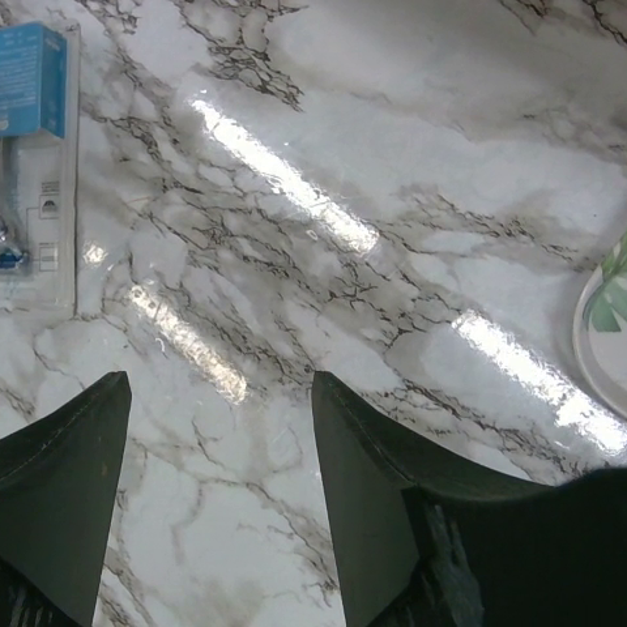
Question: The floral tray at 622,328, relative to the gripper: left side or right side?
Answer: Going by the photo, right.

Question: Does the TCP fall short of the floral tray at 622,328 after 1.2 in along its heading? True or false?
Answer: true

